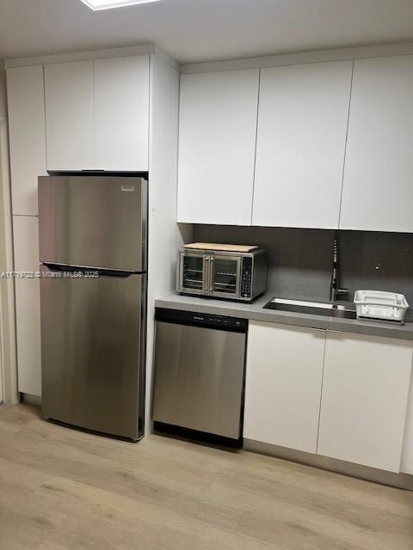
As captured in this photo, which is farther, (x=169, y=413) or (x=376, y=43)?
(x=169, y=413)

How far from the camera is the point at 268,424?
8.25ft

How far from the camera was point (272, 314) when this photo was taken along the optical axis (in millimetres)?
2406

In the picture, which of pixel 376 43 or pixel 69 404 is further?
pixel 69 404

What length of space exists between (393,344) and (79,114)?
7.65ft

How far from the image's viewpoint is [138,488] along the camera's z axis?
226 centimetres

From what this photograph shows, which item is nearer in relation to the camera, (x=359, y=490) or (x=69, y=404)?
(x=359, y=490)

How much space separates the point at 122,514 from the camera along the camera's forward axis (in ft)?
6.76

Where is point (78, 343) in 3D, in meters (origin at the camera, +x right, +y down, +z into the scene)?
(-0.85, 0.45, 2.70)

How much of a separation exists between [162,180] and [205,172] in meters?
0.31

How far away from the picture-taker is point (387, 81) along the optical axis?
228cm

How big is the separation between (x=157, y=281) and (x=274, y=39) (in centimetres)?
158

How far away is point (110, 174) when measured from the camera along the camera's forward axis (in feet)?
8.64

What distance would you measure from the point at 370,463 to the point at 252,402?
73cm

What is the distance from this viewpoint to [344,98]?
2373 millimetres

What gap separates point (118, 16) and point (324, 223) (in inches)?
62.8

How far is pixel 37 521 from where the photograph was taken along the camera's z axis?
6.56 ft

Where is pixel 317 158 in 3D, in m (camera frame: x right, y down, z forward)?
(0.68, -0.71, 2.48)

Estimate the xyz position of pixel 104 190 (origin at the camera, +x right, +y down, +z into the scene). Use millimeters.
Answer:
(-618, -514, 2471)

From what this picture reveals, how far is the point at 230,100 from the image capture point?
8.55 feet

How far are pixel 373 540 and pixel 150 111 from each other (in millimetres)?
2561
